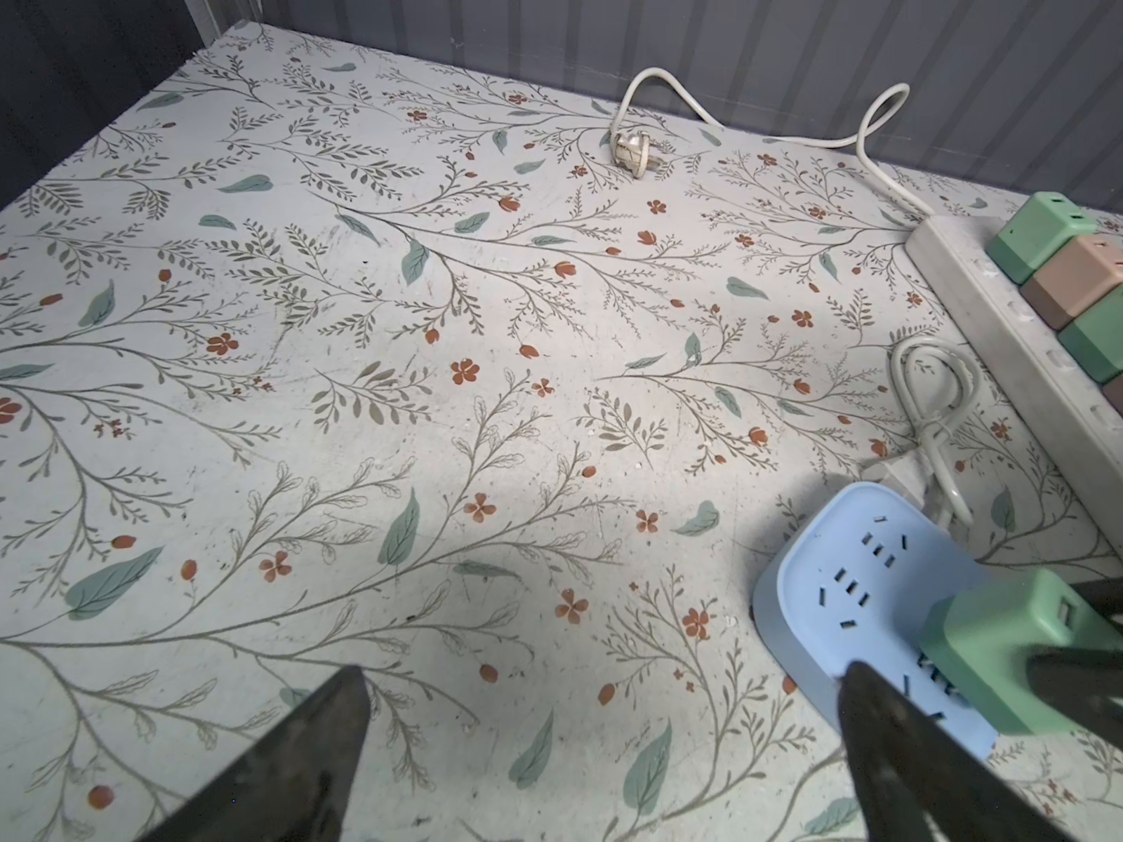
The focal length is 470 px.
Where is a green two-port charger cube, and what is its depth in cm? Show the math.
Position in the image: (1015, 618)
Opposite edges: (970, 703), (1075, 591)
Apparent span = √((1075 − 970)² + (703 − 591)²) = 154 px
True span ≈ 5.1 cm
Distance = focal length × true span ÷ apparent span = 470 × 5.1 ÷ 154 = 15.6 cm
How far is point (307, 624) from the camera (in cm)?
19.4
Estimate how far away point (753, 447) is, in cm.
27.4
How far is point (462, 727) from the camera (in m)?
0.18
